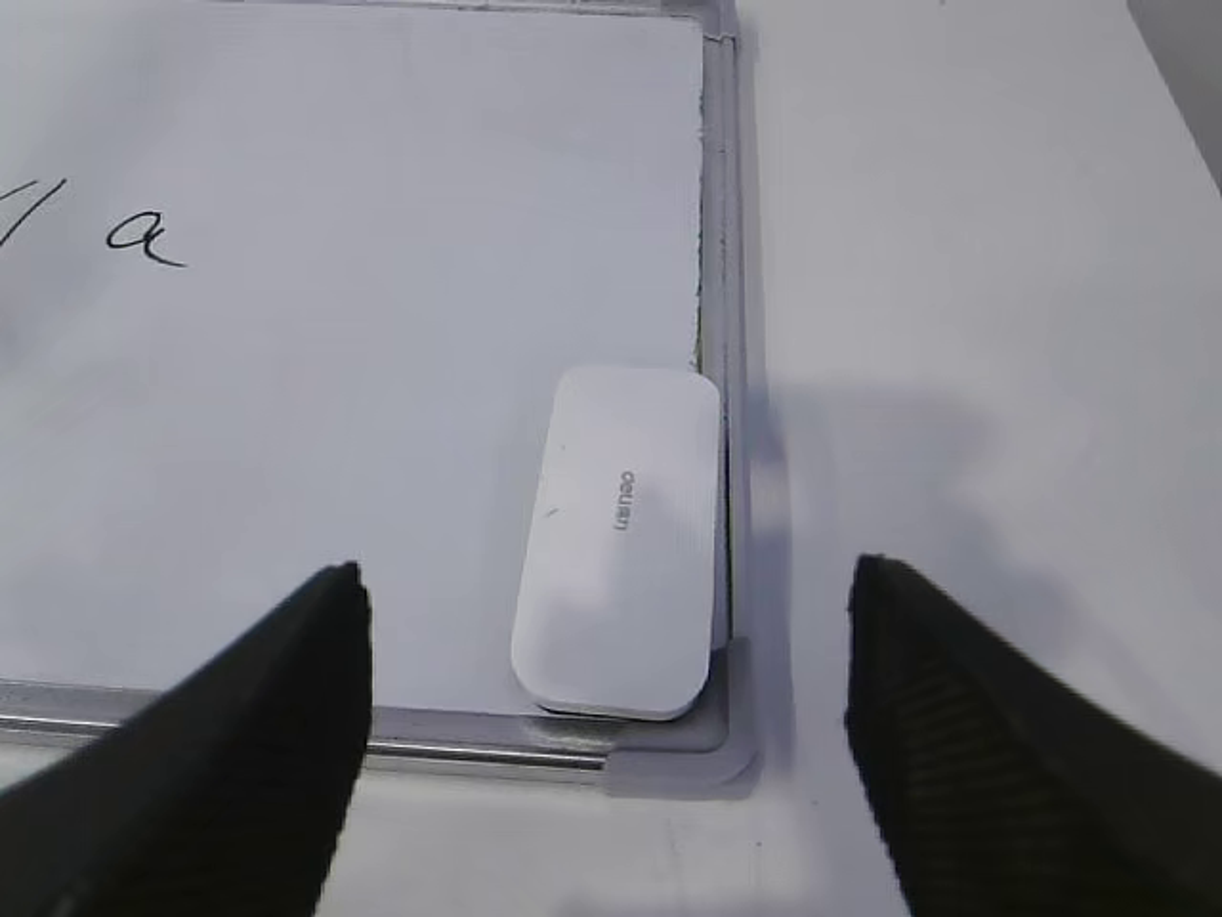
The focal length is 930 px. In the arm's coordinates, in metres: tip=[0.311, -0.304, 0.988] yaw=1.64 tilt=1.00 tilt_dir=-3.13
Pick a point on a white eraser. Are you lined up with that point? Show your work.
White eraser: pixel (621, 545)
Where the gripper would land if it went straight down: (543, 861)
Gap right in the image ≈ 0.022 m
Gap up in the image ≈ 0.088 m
Image right, in the arm's axes = (cos(yaw), sin(yaw)) = (cos(1.64), sin(1.64)) = (-0.069, 0.998)
Image up, in the arm's axes = (-sin(yaw), cos(yaw)) = (-0.998, -0.069)
Move = gap right × image right + gap up × image up = 0.022 × (-0.069, 0.998) + 0.088 × (-0.998, -0.069) = (-0.089, 0.016) m
New position = tip + move = (0.311, -0.304) + (-0.089, 0.016) = (0.222, -0.288) m
Length of the move = √((-0.089)² + 0.016²) = 0.090 m
Lined up (within 0.02 m)? 0.090 ≥ 0.02, so no
